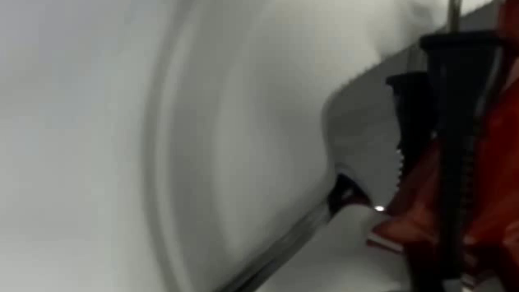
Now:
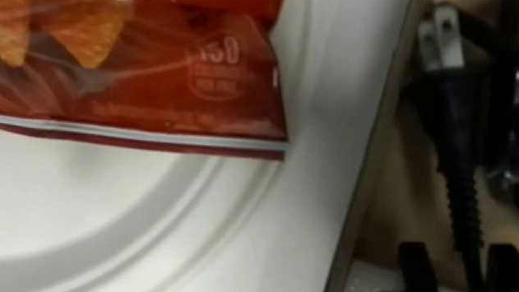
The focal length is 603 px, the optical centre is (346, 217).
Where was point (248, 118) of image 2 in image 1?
out of view
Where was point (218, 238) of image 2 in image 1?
out of view
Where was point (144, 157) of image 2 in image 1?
out of view
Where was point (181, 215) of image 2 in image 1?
out of view
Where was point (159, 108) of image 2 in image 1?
out of view
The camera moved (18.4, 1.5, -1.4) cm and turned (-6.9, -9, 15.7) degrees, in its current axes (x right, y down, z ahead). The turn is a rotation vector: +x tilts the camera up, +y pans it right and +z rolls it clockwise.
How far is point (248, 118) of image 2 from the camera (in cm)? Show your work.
Same point in image 1: out of view, so can't triangulate
Depth by eye ~ 16.6 cm
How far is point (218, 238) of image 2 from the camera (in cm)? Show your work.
Same point in image 1: out of view, so can't triangulate
Depth by eye ~ 18.6 cm
